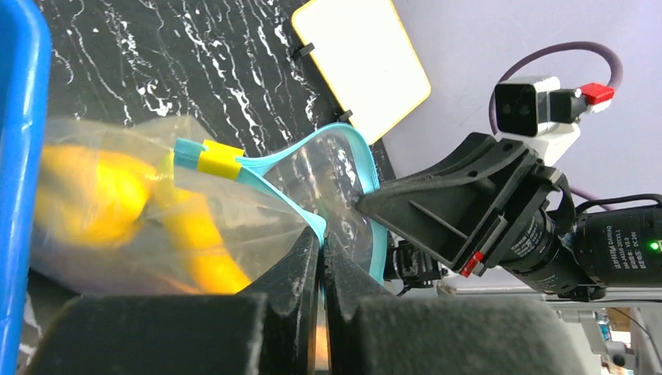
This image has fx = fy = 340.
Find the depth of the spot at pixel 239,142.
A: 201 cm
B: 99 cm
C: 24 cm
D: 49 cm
D
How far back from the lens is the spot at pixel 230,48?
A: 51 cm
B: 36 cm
A
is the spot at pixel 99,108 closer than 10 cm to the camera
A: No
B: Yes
A
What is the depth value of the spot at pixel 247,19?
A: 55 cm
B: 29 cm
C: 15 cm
A
